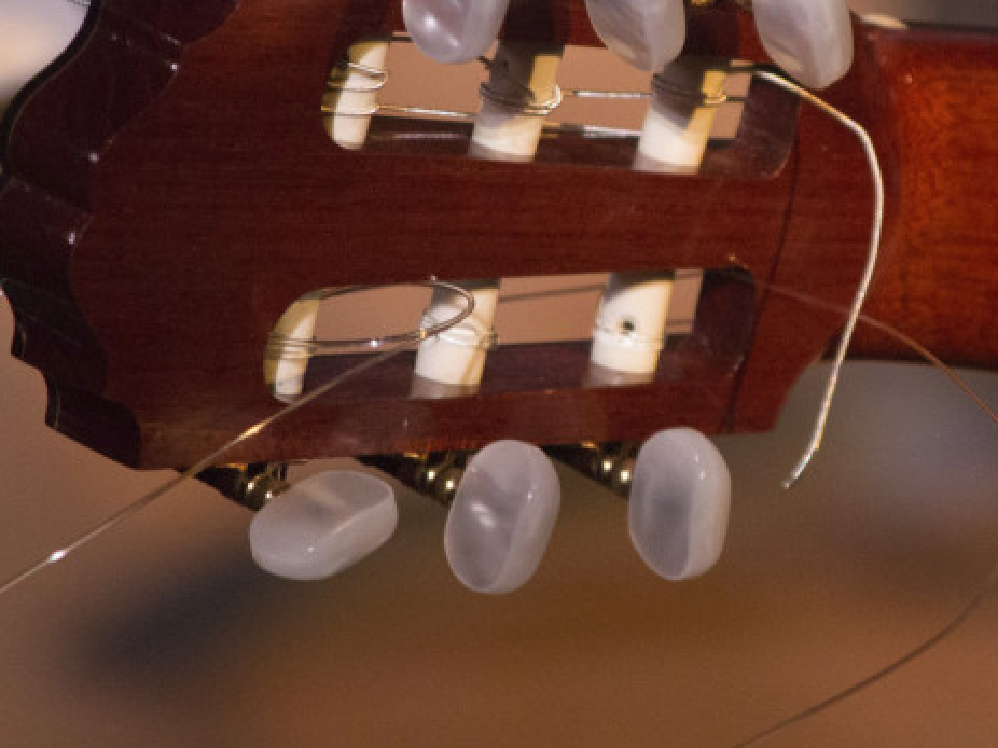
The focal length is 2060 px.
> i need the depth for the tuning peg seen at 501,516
42.3 cm
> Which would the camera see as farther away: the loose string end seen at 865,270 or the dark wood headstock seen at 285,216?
the loose string end
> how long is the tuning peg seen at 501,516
3.1 cm
